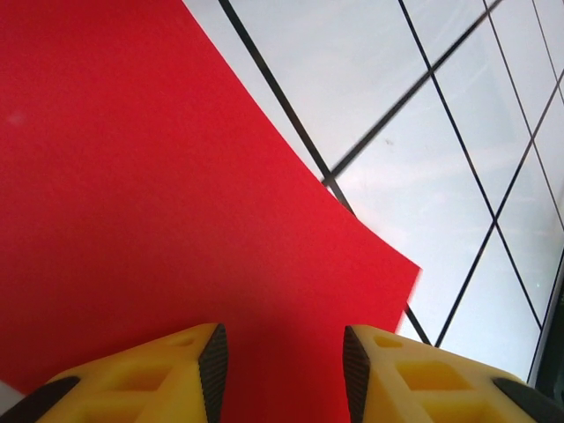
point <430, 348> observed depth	7.5 cm
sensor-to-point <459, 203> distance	18.8 cm
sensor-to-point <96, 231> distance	8.2 cm
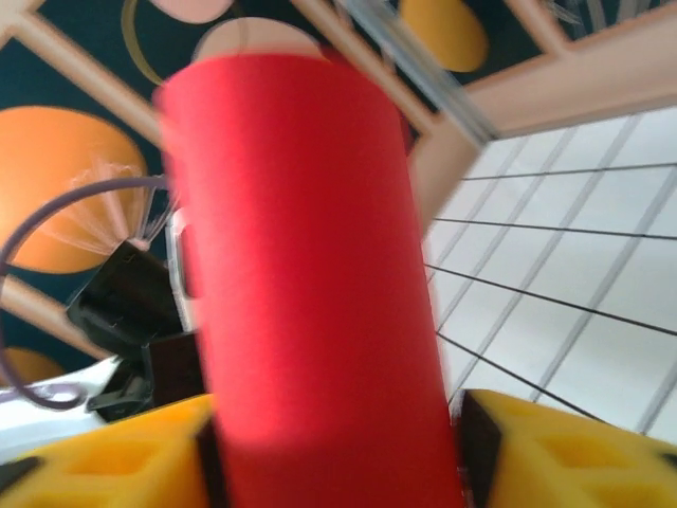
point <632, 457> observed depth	6.2 cm
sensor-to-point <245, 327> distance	7.2 cm
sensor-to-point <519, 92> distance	73.5 cm
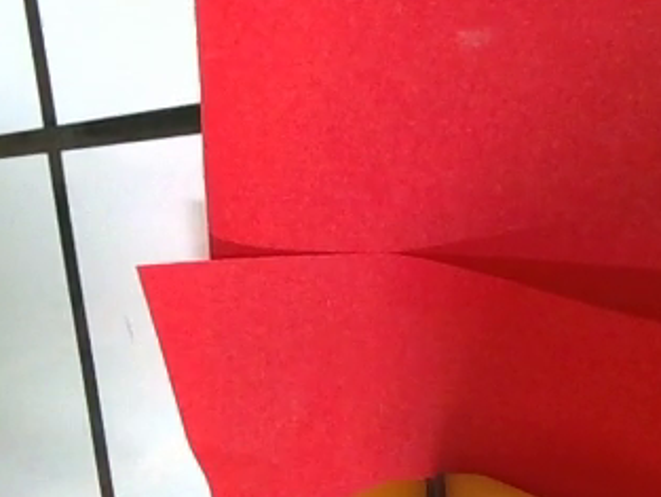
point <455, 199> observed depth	8.3 cm
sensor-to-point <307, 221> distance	9.8 cm
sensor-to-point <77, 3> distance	12.5 cm
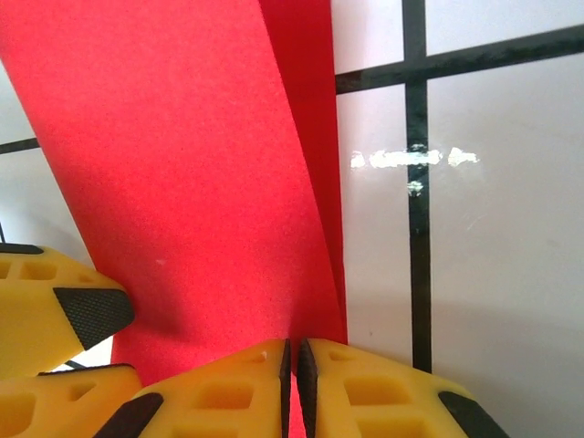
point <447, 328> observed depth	7.2 cm
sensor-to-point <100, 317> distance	12.4 cm
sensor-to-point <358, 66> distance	7.0 cm
